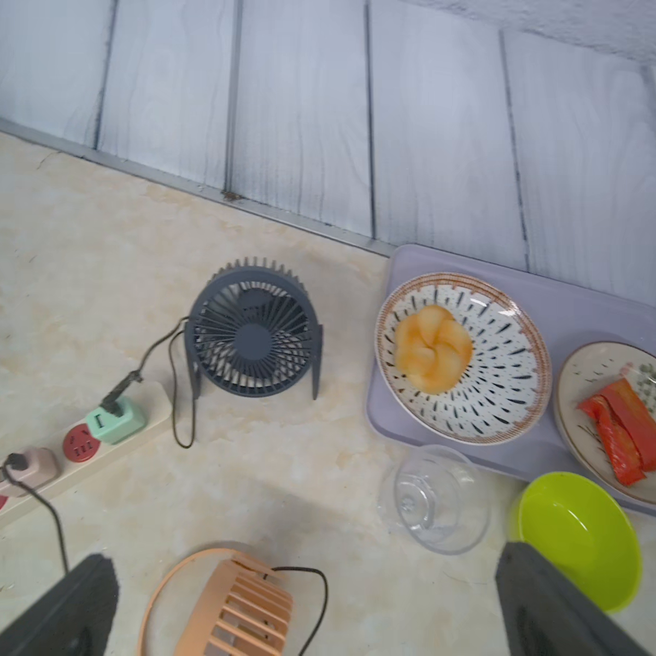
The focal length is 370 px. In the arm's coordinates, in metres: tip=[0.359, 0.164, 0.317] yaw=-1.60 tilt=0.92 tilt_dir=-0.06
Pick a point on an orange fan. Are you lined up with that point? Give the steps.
Orange fan: at (235, 607)
Spot straight below the gripper: (277, 548)
Offset right in the image ≈ -0.029 m
Offset up in the image ≈ -0.032 m
Image right, in the arm's axes = (cos(yaw), sin(yaw)) = (cos(-1.60), sin(-1.60)) = (-0.029, -1.000)
Image up, in the arm's axes = (-sin(yaw), cos(yaw)) = (1.000, -0.029)
Move = offset right × image right + offset up × image up = -0.029 × (-0.029, -1.000) + (-0.032) × (1.000, -0.029) = (-0.031, 0.030) m
New position = tip + move = (0.359, 0.164) + (-0.031, 0.030) = (0.328, 0.194) m
Length of the move = √((-0.031)² + 0.030²) = 0.043 m
Lined up (within 0.02 m)? 0.043 ≥ 0.02, so no
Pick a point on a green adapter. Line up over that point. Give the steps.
Green adapter: at (116, 420)
Spot straight below the gripper: (277, 548)
Offset right in the image ≈ -0.153 m
Offset up in the image ≈ 0.100 m
Image right, in the arm's axes = (cos(yaw), sin(yaw)) = (cos(-1.60), sin(-1.60)) = (-0.029, -1.000)
Image up, in the arm's axes = (-sin(yaw), cos(yaw)) = (1.000, -0.029)
Move = offset right × image right + offset up × image up = -0.153 × (-0.029, -1.000) + 0.100 × (1.000, -0.029) = (0.104, 0.150) m
New position = tip + move = (0.359, 0.164) + (0.104, 0.150) = (0.463, 0.314) m
Length of the move = √(0.104² + 0.150²) = 0.183 m
Lined up before moving (within 0.02 m)? 0.183 ≥ 0.02, so no
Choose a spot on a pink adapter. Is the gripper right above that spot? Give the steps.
Pink adapter: at (28, 469)
Spot straight below the gripper: (277, 548)
Offset right in the image ≈ -0.222 m
Offset up in the image ≈ 0.058 m
Image right, in the arm's axes = (cos(yaw), sin(yaw)) = (cos(-1.60), sin(-1.60)) = (-0.029, -1.000)
Image up, in the arm's axes = (-sin(yaw), cos(yaw)) = (1.000, -0.029)
Move = offset right × image right + offset up × image up = -0.222 × (-0.029, -1.000) + 0.058 × (1.000, -0.029) = (0.064, 0.220) m
New position = tip + move = (0.359, 0.164) + (0.064, 0.220) = (0.423, 0.384) m
Length of the move = √(0.064² + 0.220²) = 0.229 m
Lined up (within 0.02 m)? 0.229 ≥ 0.02, so no
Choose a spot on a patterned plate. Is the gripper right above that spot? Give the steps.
Patterned plate: at (508, 364)
Spot straight below the gripper: (277, 548)
Offset right in the image ≈ 0.277 m
Offset up in the image ≈ 0.188 m
Image right, in the arm's axes = (cos(yaw), sin(yaw)) = (cos(-1.60), sin(-1.60)) = (-0.029, -1.000)
Image up, in the arm's axes = (-sin(yaw), cos(yaw)) = (1.000, -0.029)
Move = offset right × image right + offset up × image up = 0.277 × (-0.029, -1.000) + 0.188 × (1.000, -0.029) = (0.180, -0.282) m
New position = tip + move = (0.359, 0.164) + (0.180, -0.282) = (0.539, -0.118) m
Length of the move = √(0.180² + (-0.282)²) = 0.335 m
Lined up (within 0.02 m)? 0.335 ≥ 0.02, so no
